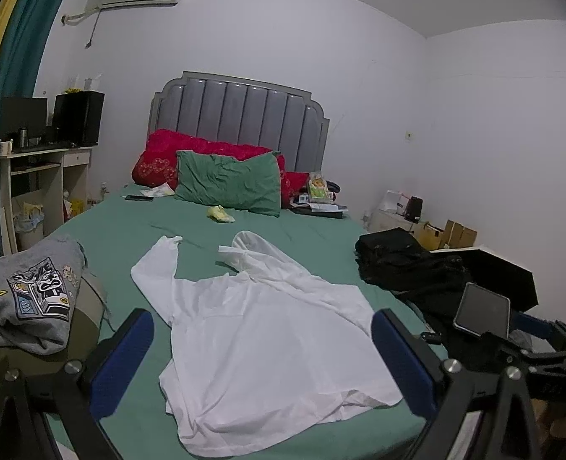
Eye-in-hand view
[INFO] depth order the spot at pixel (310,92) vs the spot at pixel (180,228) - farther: spot at pixel (310,92)
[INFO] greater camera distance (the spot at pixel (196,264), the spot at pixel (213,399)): spot at pixel (196,264)
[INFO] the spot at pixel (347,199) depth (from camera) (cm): 257
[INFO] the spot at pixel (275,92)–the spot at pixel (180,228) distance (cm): 158
